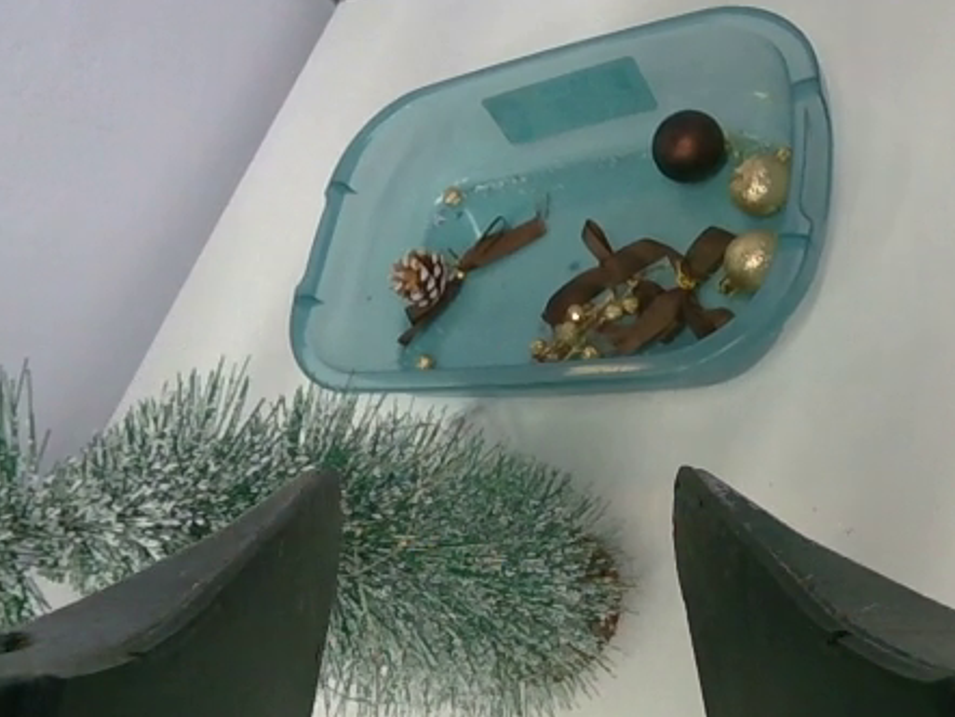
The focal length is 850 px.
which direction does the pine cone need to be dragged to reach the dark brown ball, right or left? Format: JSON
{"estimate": "right"}
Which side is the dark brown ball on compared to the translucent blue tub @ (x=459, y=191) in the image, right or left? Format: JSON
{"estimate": "right"}
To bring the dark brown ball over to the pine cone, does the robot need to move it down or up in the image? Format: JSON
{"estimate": "down"}
